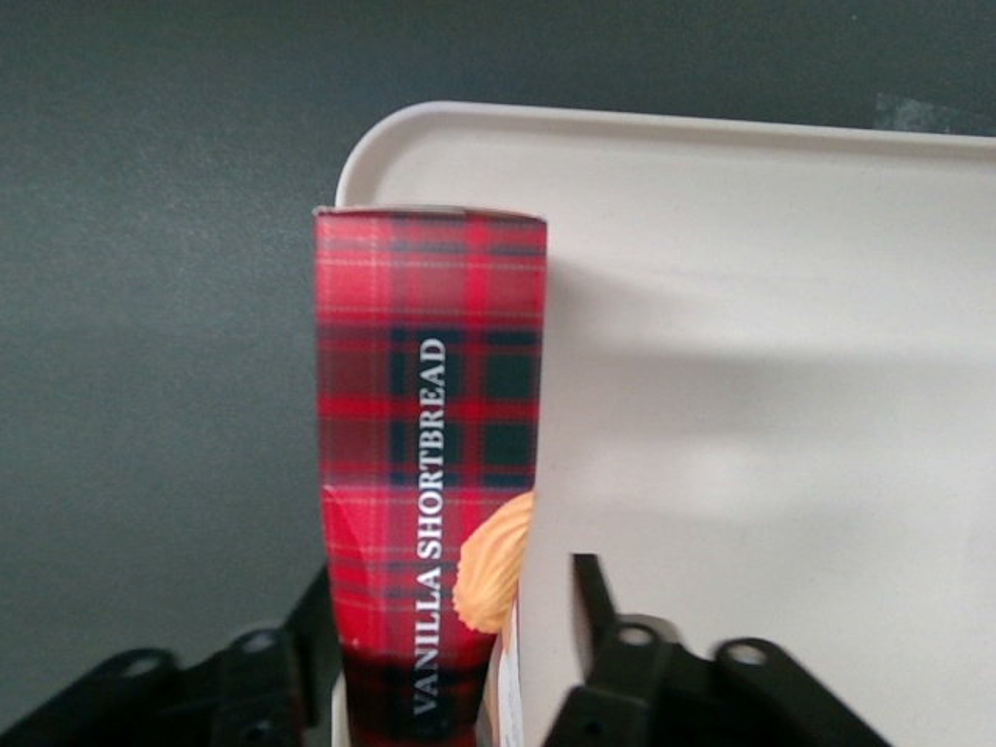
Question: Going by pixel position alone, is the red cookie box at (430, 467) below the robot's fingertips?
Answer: Nope

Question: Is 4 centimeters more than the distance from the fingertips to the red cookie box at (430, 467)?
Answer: Nope

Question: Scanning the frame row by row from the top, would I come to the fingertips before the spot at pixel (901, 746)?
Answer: Yep

